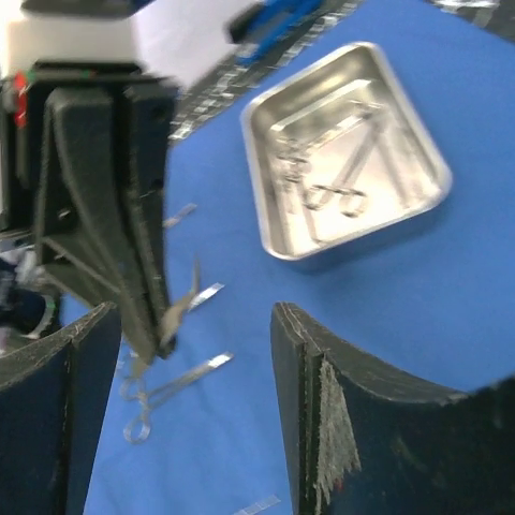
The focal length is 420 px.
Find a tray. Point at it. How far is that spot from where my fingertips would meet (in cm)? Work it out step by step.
Where the fingertips would meet: pixel (194, 309), depth: about 14.9 cm
Tray: pixel (388, 107), depth: about 43.9 cm
Ahead = object depth - fingertip depth = 43.9 - 14.9 = 29.0 cm
Right of the fingertips: about 18.8 cm
Down from the fingertips: about -17.8 cm
Distance = sqrt(ahead^2 + right^2 + down^2) = sqrt(29.0^2 + 18.8^2 + (-17.8)^2) = 38.9 cm
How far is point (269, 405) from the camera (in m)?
0.358
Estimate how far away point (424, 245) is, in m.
0.350
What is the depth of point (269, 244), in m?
0.387
